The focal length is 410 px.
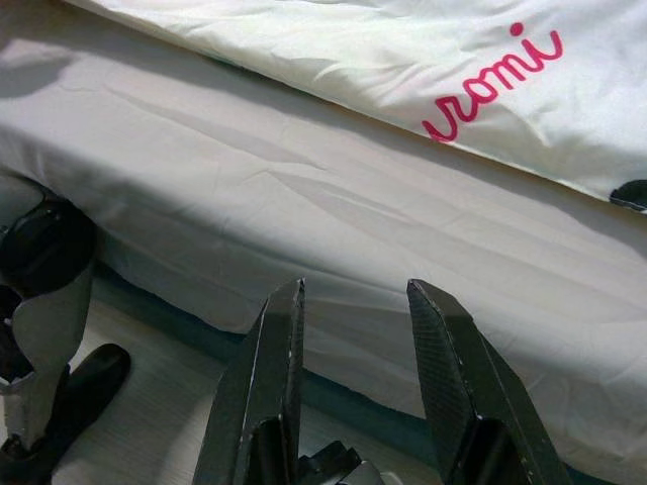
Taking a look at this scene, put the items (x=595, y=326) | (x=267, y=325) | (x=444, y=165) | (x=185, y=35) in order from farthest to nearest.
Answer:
(x=185, y=35) → (x=444, y=165) → (x=595, y=326) → (x=267, y=325)

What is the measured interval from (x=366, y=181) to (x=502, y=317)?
106 millimetres

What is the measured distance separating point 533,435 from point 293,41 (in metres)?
0.280

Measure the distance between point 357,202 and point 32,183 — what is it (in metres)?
0.260

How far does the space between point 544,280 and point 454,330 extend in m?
0.147

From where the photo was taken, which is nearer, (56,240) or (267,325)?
(267,325)

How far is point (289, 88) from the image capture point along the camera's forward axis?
0.292 metres

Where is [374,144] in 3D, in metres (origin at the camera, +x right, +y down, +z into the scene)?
(0.033, -0.063, 0.257)

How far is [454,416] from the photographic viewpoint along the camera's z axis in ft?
0.248

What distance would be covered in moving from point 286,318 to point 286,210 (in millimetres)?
166

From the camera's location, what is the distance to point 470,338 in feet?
0.271

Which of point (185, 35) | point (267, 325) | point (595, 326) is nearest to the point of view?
point (267, 325)

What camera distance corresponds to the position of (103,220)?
12.37 inches

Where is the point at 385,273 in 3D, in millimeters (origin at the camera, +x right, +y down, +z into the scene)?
(34, 14, 221)

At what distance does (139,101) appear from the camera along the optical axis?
30.2 centimetres

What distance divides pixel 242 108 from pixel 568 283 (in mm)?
228

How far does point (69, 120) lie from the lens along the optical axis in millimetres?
298

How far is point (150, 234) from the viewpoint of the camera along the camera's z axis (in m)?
0.294

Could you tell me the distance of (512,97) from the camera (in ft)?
0.707

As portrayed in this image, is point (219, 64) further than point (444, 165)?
Yes

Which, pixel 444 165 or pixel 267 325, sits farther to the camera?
pixel 444 165

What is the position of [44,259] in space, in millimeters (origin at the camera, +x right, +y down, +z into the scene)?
(-206, 8, 314)

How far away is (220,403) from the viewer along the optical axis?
0.236 feet
